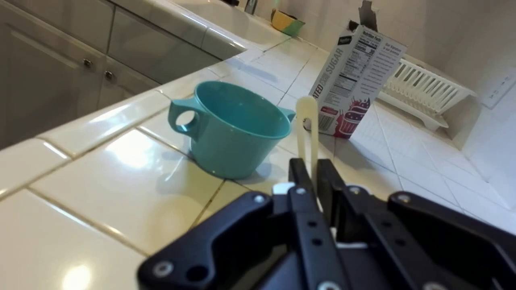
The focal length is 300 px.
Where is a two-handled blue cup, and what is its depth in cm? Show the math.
Location: (224, 125)
Endpoints: (170, 104), (270, 150)
Apparent size = √((270 − 170)² + (150 − 104)²) = 110 px
True size ≈ 9.3 cm
Depth = focal length × true size ÷ apparent size = 300 × 9.3 ÷ 110 = 25.4 cm
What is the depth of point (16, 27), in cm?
86.8
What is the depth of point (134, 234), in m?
0.19
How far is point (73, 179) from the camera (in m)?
0.21
